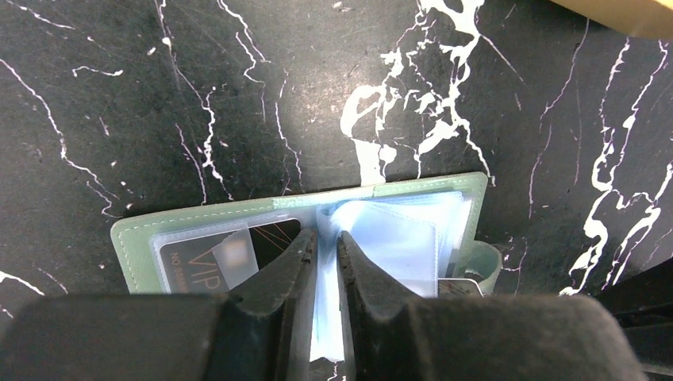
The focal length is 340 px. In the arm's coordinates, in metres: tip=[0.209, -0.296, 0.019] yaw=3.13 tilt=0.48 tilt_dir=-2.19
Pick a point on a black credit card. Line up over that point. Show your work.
Black credit card: at (194, 275)
Going straight down, the gripper lands at: (324, 234)
Gap right in the picture ≈ -0.056 m
Gap up in the picture ≈ -0.010 m
Picture right, in the arm's axes = (cos(yaw), sin(yaw)) = (cos(3.13), sin(3.13)) = (-1.000, 0.012)
Picture up, in the arm's axes = (-sin(yaw), cos(yaw)) = (-0.012, -1.000)
Move = gap right × picture right + gap up × picture up = -0.056 × (-1.000, 0.012) + (-0.010) × (-0.012, -1.000) = (0.056, 0.009) m
New position = tip + move = (0.209, -0.296) + (0.056, 0.009) = (0.265, -0.287) m
Distance to move = √(0.056² + 0.009²) = 0.057 m
Lined up before moving (within 0.02 m)? 0.057 ≥ 0.02, so no
